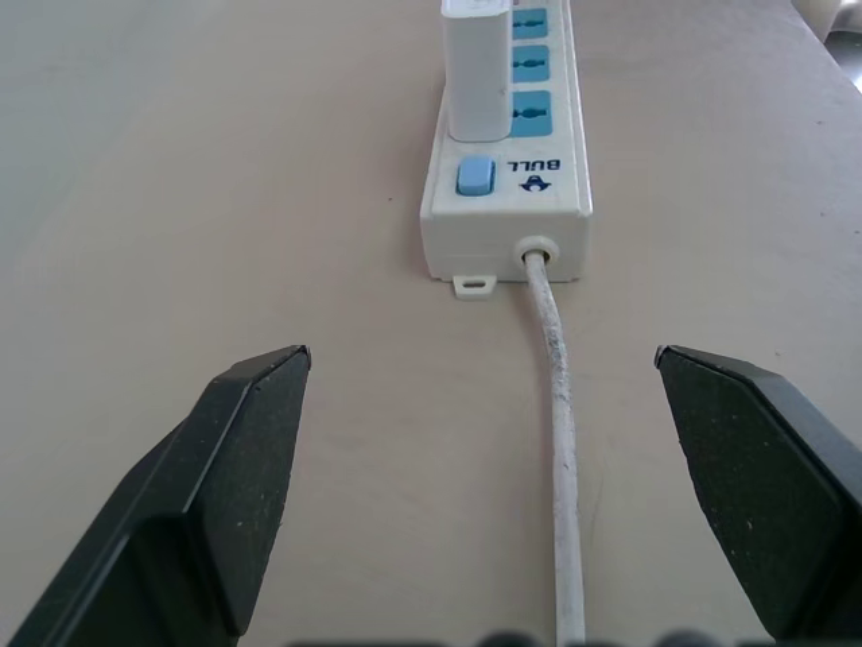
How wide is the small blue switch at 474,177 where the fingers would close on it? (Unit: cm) I'd put it at 1.3 centimetres.
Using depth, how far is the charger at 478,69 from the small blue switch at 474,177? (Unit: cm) That's roughly 3.7 centimetres.
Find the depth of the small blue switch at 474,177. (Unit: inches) 7.3 inches or so.
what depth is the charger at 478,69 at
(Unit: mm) The charger at 478,69 sits about 181 millimetres away.
